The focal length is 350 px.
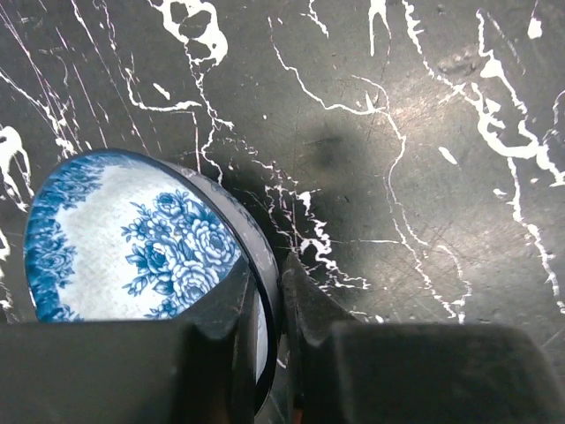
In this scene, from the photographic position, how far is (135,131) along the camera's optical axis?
0.179m

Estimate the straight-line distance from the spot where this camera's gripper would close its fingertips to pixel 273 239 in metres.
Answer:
0.027

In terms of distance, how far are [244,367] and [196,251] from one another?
0.085m

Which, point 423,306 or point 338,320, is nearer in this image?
point 338,320

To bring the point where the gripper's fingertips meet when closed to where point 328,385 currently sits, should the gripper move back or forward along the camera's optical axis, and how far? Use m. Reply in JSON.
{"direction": "back", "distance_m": 0.104}

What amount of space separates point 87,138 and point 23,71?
0.168 feet

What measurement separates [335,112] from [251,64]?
0.151ft

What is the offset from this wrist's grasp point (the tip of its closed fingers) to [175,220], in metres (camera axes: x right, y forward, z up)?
(-0.045, 0.010, 0.016)

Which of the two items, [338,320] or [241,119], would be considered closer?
[338,320]

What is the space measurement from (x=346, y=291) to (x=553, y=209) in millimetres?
98

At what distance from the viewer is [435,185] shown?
157mm

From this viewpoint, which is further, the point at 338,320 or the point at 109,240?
the point at 109,240

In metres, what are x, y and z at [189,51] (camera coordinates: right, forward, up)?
(-0.042, 0.168, 0.079)

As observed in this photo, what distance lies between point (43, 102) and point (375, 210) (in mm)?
185

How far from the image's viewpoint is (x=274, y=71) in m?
0.162

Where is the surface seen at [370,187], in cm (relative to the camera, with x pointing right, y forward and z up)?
(4.4, 16.3, 1.2)

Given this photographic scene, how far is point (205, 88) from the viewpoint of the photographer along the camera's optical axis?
16.9 centimetres

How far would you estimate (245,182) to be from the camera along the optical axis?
0.568 feet

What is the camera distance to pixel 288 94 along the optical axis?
6.40 inches

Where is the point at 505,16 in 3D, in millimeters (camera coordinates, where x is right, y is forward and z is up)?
(95, 142, 82)

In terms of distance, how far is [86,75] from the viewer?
0.589ft

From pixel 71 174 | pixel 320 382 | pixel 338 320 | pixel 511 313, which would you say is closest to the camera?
pixel 320 382

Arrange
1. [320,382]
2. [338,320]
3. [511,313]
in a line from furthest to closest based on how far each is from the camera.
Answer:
1. [511,313]
2. [338,320]
3. [320,382]

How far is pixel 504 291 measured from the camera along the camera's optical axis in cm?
15.9

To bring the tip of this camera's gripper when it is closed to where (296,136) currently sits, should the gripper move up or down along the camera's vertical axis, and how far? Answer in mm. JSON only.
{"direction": "up", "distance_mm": 56}

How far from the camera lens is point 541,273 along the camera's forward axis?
0.509 feet

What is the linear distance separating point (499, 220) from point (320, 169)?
0.275 feet
